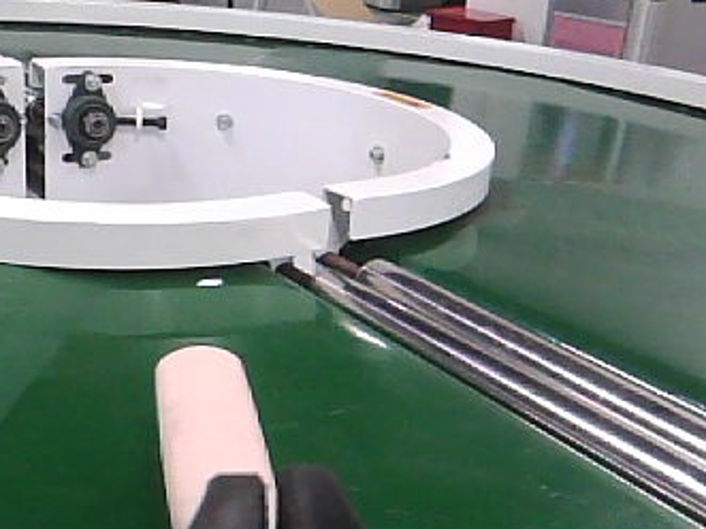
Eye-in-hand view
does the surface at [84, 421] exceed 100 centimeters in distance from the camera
No
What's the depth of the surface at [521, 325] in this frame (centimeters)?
67.9 centimeters
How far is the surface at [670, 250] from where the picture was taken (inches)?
33.7 inches
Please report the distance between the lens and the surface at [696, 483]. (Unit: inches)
20.0 inches
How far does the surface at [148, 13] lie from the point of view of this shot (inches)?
67.8 inches
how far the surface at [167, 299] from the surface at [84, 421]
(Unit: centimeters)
16.0 centimeters
